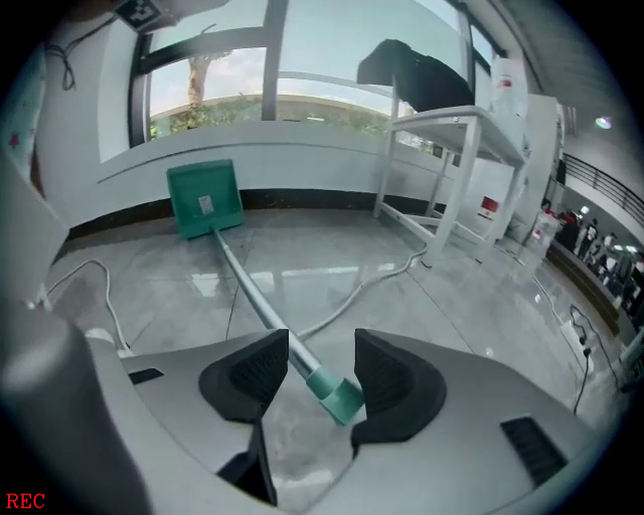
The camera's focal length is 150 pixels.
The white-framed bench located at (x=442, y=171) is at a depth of 63.0 cm.
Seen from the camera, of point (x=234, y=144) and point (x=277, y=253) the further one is point (x=234, y=144).
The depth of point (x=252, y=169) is 59.7 cm.
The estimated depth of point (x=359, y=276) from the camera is 35.2 cm.
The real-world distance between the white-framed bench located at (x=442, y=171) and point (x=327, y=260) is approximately 81.8 cm.
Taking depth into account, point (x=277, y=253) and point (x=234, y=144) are 54.3 cm apart.
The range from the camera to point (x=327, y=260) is 39.6 cm.
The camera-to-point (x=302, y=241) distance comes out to 46.4 cm.
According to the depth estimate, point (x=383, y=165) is 60.0 cm from the camera.
